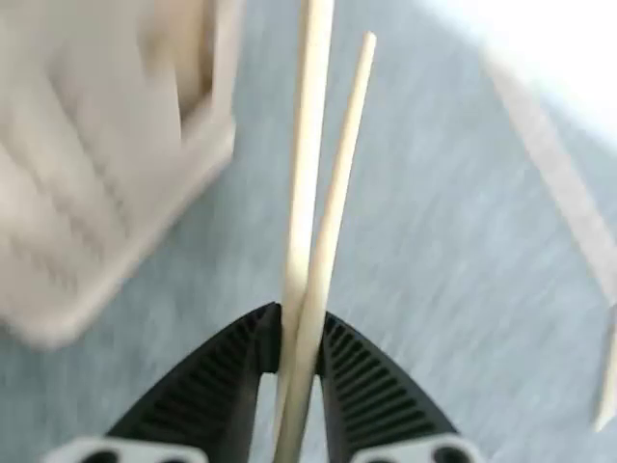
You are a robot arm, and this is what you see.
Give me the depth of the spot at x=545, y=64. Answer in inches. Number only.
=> 12.5
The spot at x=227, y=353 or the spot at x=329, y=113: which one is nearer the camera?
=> spot at x=227, y=353
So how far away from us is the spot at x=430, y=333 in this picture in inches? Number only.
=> 10.1
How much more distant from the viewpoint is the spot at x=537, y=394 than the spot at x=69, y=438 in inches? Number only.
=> 2.7
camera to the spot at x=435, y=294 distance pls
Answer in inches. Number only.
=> 10.4
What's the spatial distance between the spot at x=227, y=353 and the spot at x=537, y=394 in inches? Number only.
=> 9.2
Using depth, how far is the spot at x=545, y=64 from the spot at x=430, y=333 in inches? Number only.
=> 8.5
